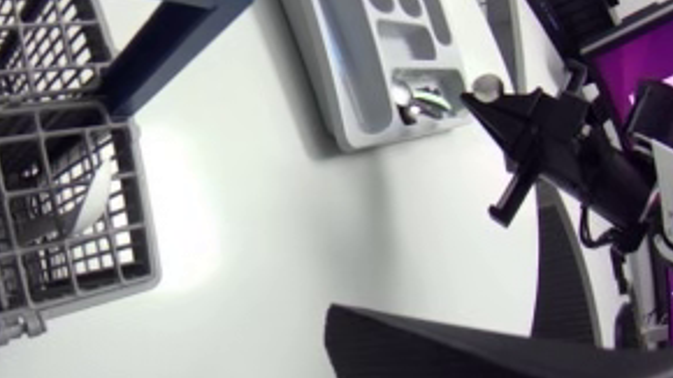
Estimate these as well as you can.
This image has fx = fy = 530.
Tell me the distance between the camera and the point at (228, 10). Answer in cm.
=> 12.7 cm
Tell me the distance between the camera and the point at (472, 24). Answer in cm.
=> 84.6 cm
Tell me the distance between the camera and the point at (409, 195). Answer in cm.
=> 55.1 cm
